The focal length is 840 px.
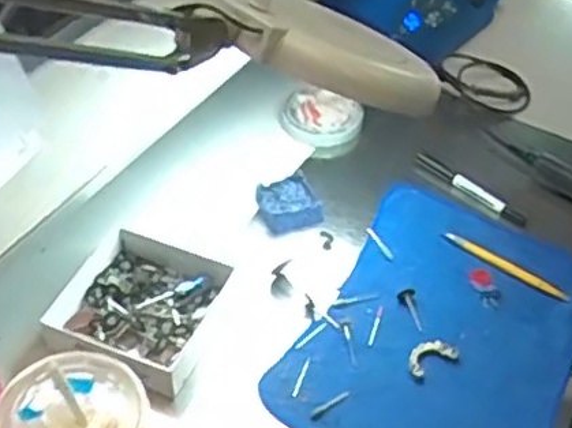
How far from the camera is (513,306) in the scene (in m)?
0.823

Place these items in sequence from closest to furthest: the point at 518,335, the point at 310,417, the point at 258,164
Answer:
the point at 310,417 → the point at 518,335 → the point at 258,164

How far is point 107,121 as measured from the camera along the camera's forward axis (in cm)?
73.7

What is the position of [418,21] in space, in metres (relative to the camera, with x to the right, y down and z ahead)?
(0.167, -0.244, 1.062)

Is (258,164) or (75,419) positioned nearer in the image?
(75,419)

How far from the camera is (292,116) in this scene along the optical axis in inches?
39.03

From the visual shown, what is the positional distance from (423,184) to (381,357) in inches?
10.40

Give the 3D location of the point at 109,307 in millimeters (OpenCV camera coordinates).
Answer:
(-165, 87, 782)

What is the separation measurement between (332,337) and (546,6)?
0.735 meters

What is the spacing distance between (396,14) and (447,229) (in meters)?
0.340

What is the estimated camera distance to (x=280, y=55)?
654 mm

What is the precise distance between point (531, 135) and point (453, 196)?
132 mm

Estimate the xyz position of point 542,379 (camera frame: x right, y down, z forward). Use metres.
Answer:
(0.235, 0.152, 0.763)

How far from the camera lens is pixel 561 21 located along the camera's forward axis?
1.286m

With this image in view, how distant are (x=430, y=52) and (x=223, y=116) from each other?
0.290m

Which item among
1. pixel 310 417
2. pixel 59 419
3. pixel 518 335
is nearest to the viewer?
pixel 59 419

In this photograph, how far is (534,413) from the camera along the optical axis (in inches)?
29.15

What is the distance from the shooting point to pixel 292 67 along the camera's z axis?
0.662 metres

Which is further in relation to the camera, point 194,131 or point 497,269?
point 194,131

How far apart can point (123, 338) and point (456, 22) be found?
2.075ft

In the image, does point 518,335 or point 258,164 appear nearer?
point 518,335

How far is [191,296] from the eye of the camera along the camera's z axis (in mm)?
802

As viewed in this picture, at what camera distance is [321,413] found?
2.373 feet
